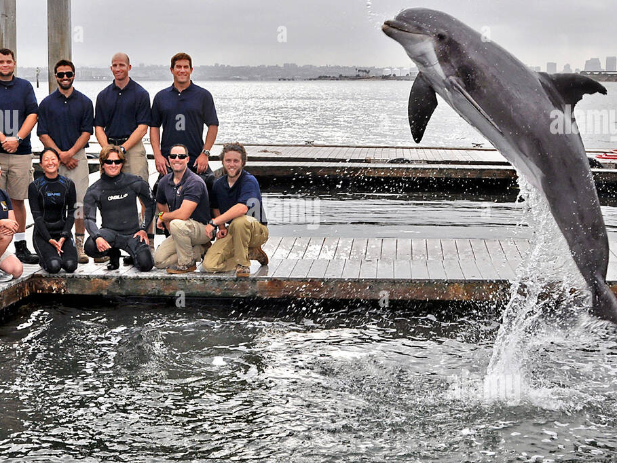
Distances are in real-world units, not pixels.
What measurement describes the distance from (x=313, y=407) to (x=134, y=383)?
4.34 ft

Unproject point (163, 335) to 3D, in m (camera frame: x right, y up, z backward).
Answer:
(-1.19, -0.86, -7.14)

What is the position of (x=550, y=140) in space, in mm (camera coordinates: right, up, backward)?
(1581, 593, -5756)

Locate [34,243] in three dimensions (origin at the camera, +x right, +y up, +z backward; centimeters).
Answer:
(-258, -11, -815)

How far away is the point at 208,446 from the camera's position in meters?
5.07

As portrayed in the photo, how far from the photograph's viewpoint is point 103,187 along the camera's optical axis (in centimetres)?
824

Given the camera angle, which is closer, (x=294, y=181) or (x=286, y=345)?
(x=286, y=345)

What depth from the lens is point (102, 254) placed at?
849 cm

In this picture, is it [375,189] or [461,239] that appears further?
[375,189]

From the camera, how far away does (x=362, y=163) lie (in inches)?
704

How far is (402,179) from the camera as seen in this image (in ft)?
55.0

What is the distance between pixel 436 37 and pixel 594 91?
1085 millimetres

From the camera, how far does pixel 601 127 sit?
265ft

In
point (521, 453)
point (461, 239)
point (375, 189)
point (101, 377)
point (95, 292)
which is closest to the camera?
point (521, 453)

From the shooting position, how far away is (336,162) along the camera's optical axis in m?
18.0

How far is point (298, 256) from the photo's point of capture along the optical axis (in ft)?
29.2

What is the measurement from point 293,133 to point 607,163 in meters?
36.9

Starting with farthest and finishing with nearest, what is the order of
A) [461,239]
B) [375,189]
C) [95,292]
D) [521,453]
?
[375,189] > [461,239] > [95,292] > [521,453]

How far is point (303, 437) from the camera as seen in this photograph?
5196mm

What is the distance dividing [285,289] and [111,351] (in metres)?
1.84

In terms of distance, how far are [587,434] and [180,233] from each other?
4.13 m

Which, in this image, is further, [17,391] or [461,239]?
[461,239]

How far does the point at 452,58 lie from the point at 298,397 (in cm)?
243
